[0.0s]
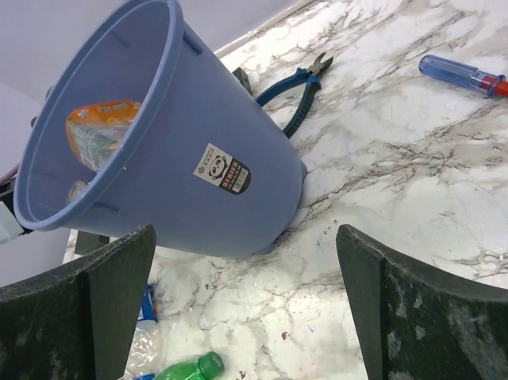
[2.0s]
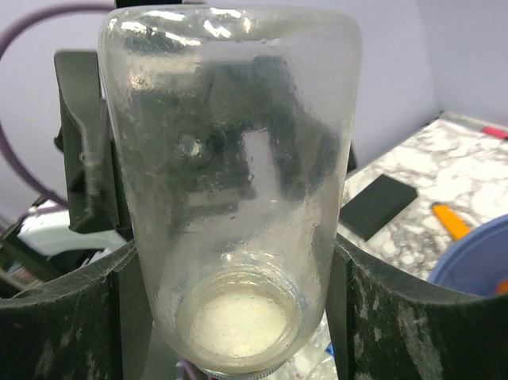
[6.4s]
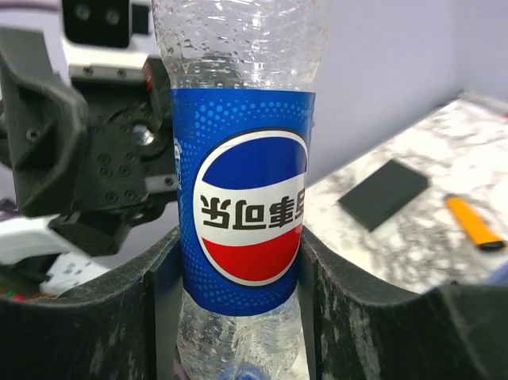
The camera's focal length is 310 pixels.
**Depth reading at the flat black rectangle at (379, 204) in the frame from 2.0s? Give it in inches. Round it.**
By my estimate, the flat black rectangle at (379, 204) in the frame from 2.0s is 27 inches from the camera.

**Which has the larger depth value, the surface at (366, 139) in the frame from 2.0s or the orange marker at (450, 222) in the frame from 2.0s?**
Measured from the camera, the farther of the surface at (366, 139) in the frame from 2.0s and the orange marker at (450, 222) in the frame from 2.0s is the surface at (366, 139) in the frame from 2.0s.

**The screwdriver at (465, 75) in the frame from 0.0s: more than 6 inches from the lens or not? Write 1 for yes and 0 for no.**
1

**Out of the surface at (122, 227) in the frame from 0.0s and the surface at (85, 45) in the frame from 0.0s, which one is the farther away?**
Comparing how far the surface at (122, 227) in the frame from 0.0s and the surface at (85, 45) in the frame from 0.0s are from the camera, the farther is the surface at (85, 45) in the frame from 0.0s.

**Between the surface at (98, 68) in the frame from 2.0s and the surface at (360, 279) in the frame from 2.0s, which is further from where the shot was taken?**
Between the surface at (360, 279) in the frame from 2.0s and the surface at (98, 68) in the frame from 2.0s, the greater distance from the camera belongs to the surface at (98, 68) in the frame from 2.0s.

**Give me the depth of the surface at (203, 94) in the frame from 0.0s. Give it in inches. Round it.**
The z-distance from the camera to the surface at (203, 94) in the frame from 0.0s is 10 inches.

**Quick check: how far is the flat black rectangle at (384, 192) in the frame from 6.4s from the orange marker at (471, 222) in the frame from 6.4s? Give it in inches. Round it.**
The 3D distance between the flat black rectangle at (384, 192) in the frame from 6.4s and the orange marker at (471, 222) in the frame from 6.4s comes to 6 inches.

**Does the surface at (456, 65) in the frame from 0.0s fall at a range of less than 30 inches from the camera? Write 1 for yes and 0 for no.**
1

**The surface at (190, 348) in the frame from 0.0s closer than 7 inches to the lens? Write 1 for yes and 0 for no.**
0

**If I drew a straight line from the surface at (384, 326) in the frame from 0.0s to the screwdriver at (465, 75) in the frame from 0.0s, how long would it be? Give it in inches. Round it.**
From the surface at (384, 326) in the frame from 0.0s to the screwdriver at (465, 75) in the frame from 0.0s it is 14 inches.

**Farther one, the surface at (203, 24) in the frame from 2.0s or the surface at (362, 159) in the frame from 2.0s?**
Between the surface at (362, 159) in the frame from 2.0s and the surface at (203, 24) in the frame from 2.0s, the one that lies farther from the camera is the surface at (362, 159) in the frame from 2.0s.

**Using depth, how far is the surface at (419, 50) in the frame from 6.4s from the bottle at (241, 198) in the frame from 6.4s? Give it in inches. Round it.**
The distance separating the surface at (419, 50) in the frame from 6.4s and the bottle at (241, 198) in the frame from 6.4s is roughly 31 inches.

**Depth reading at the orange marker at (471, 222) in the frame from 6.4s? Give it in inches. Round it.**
The distance from the camera to the orange marker at (471, 222) in the frame from 6.4s is 20 inches.

